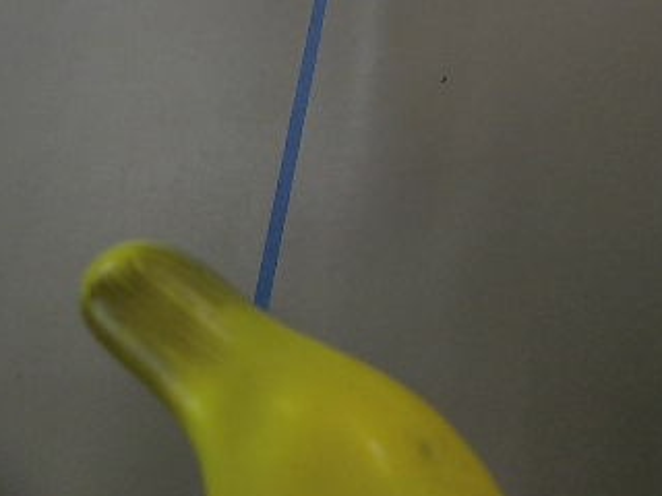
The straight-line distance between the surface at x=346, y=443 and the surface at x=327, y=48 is 45 centimeters.
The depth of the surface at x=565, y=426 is 40 centimeters.
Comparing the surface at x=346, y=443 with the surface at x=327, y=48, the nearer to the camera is the surface at x=346, y=443.
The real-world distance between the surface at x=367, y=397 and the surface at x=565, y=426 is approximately 29 centimeters.
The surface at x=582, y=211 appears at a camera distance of 43 centimeters.
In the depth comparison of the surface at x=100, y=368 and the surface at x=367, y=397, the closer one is the surface at x=367, y=397.
